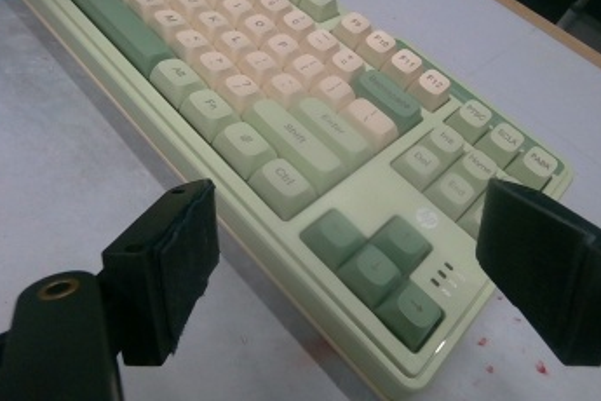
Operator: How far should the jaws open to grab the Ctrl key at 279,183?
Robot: The Ctrl key at 279,183: about 2.2 cm.
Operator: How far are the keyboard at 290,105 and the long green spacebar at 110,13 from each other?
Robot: Straight line: 9.9 cm.
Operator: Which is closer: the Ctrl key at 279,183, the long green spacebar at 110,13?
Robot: The Ctrl key, I think.
